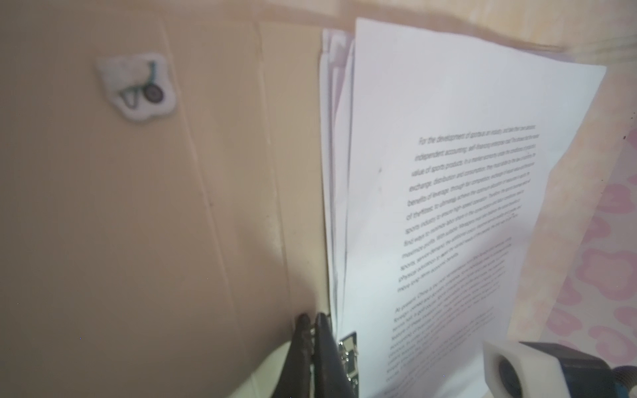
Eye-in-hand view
<question>How much distance separates the camera from point (346, 26) (metres)? No need to be exact. Return JSON.</question>
<answer>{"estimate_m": 0.07}</answer>
<question>Verify: point (130, 298) has smaller depth from the camera than point (386, 282). Return JSON.</question>
<answer>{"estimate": true}</answer>
<question>Does point (552, 122) fall at a range of less than 0.09 m from the camera? Return JSON.</question>
<answer>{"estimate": false}</answer>
<question>farther from camera: point (274, 240) or point (376, 381)? Return JSON.</question>
<answer>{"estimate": "point (376, 381)"}</answer>
